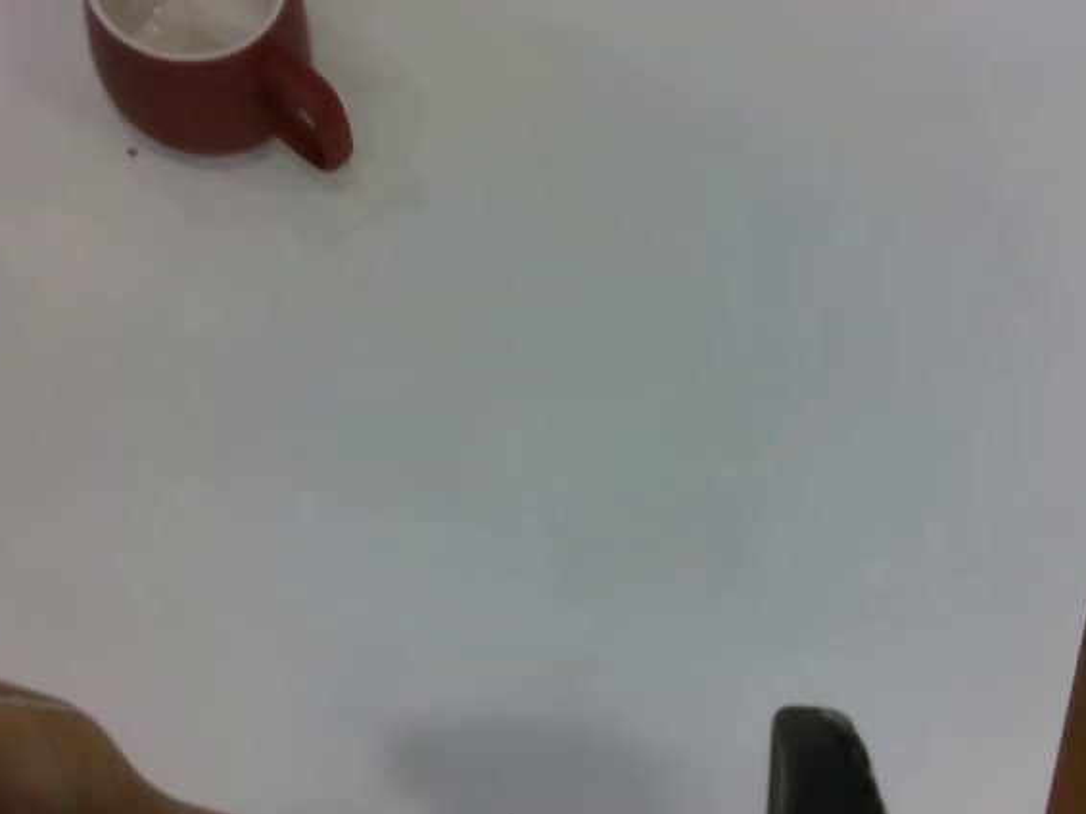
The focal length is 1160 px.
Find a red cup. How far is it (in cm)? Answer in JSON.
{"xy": [227, 100], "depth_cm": 50.5}
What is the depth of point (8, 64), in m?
0.555
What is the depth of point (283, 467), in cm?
54.5
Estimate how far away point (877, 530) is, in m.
0.593
